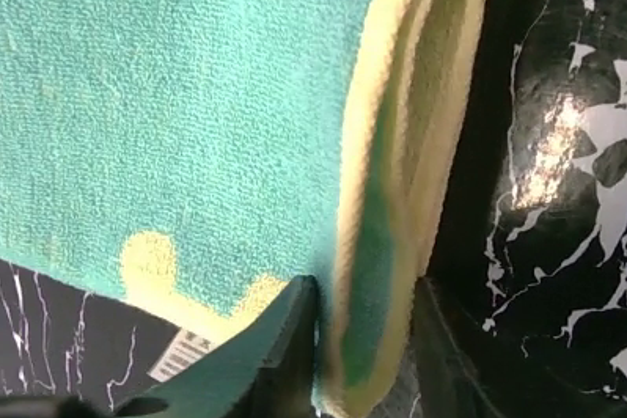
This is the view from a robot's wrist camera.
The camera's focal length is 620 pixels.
the teal towel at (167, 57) L-R distance from jaws ... 1.9 inches left
end effector advance needed to reach the teal towel ... 1.8 inches
